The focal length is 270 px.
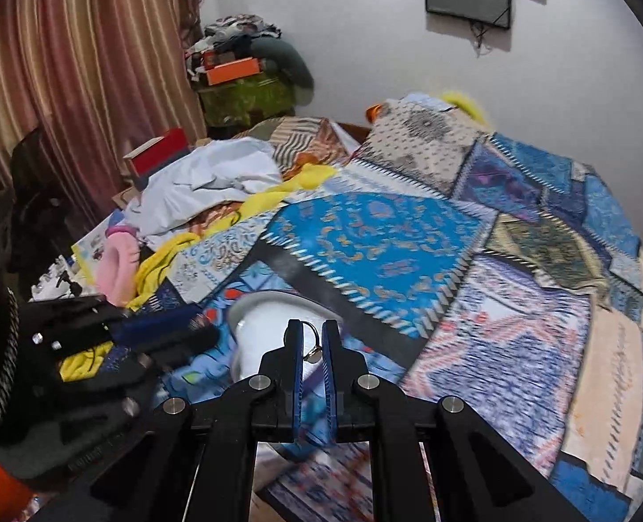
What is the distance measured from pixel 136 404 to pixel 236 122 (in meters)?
1.607

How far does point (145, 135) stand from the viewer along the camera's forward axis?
1.316m

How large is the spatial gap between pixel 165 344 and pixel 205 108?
69.27 inches

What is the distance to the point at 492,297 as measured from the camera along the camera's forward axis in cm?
24.5

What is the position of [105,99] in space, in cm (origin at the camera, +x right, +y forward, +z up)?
(-122.1, 98.0, 93.6)

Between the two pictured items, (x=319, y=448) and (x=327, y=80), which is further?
(x=327, y=80)

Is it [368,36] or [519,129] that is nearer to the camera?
[519,129]

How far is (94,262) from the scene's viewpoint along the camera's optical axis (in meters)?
0.611

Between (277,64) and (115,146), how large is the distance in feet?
3.498

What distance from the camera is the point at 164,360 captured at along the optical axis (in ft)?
0.361

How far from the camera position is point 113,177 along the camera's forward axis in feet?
4.018

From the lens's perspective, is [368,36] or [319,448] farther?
[368,36]

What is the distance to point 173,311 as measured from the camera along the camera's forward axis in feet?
0.458

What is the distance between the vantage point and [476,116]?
106.3 cm

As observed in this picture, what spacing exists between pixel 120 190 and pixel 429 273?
1.728 metres

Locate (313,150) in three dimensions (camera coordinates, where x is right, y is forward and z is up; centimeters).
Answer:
(-2.6, 91.0, 38.8)

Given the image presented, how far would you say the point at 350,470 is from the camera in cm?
13.0

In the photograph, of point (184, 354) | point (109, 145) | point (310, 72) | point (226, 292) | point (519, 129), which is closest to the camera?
point (184, 354)

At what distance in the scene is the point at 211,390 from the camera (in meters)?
0.203

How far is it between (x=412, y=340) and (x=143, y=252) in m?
0.607

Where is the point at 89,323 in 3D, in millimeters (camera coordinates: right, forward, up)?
(-129, 108, -35)

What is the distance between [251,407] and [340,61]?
1674 millimetres

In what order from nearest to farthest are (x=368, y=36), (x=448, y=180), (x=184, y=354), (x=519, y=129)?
(x=184, y=354) → (x=448, y=180) → (x=519, y=129) → (x=368, y=36)
